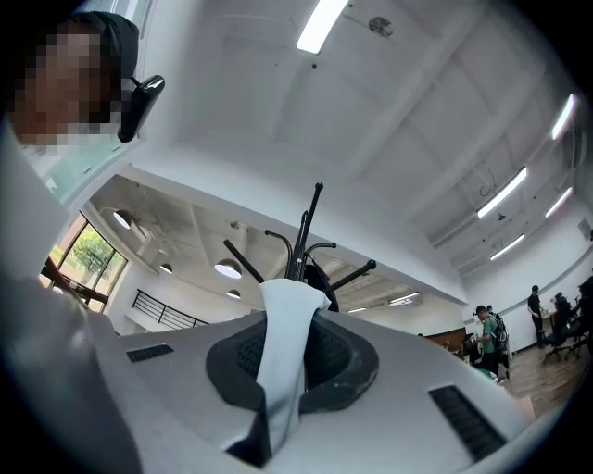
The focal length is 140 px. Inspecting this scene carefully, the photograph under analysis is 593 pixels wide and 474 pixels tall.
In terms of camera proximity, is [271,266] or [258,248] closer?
[258,248]

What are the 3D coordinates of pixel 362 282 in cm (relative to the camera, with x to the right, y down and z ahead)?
(219.4, 154.2, 439.9)

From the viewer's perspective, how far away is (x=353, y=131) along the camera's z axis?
170.3 cm

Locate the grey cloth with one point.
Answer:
(283,356)

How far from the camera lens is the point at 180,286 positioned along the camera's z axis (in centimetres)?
442.3

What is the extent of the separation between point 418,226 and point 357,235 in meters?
2.39

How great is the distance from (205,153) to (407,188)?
318.6 centimetres

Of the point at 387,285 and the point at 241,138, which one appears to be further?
the point at 387,285

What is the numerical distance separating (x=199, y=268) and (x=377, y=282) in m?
6.64

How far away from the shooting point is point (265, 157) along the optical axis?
1610mm

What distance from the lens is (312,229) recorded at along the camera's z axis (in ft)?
4.04

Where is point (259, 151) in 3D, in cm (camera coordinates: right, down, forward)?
(-50.3, -113.5, 164.0)

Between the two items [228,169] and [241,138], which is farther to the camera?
[241,138]

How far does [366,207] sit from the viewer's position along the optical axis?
1951 mm

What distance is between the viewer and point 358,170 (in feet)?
6.73

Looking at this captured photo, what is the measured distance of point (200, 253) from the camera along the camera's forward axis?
447.0 cm

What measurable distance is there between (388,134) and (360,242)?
1651 mm

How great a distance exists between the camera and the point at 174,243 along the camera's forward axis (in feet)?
13.49
